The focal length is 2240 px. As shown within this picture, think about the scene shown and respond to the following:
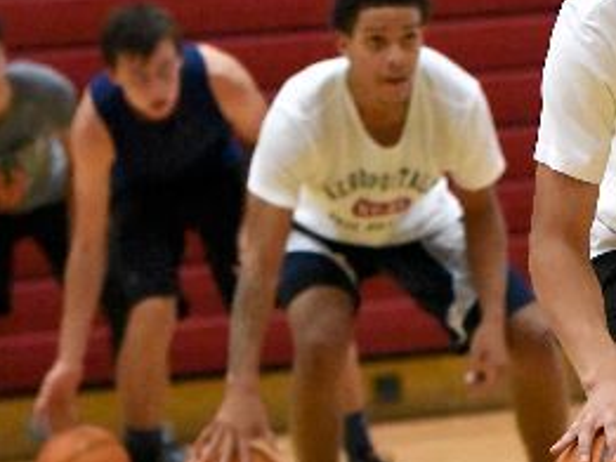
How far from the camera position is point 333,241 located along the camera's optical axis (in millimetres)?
6001

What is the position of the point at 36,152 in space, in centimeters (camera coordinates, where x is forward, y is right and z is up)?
(784, -95, 28)

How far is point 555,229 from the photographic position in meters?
3.58

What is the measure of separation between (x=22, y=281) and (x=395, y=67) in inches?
161

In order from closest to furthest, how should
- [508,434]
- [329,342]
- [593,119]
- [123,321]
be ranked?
[593,119] → [329,342] → [123,321] → [508,434]

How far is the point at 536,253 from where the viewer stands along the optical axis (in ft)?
11.8

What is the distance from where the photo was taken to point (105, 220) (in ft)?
21.9

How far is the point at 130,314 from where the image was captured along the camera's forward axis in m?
6.75

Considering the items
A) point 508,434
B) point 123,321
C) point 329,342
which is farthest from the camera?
point 508,434

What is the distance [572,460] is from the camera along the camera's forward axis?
347 cm

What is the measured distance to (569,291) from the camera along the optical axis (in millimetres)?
3543

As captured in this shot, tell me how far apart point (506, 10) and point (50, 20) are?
2017 mm

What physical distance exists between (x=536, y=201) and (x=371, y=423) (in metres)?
5.79

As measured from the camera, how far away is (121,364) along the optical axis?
6.74m

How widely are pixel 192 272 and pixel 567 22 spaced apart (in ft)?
19.2

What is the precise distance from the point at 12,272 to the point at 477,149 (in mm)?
3576

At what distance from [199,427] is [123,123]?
2.66m

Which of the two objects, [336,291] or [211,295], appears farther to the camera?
[211,295]

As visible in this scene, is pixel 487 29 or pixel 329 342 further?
pixel 487 29

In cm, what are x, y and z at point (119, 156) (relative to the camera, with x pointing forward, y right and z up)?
(679, -57, 23)

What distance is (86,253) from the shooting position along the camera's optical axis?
6.67 metres

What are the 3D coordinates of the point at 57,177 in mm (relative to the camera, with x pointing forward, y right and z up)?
(7917, -882, 187)

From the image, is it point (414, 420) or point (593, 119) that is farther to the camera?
point (414, 420)
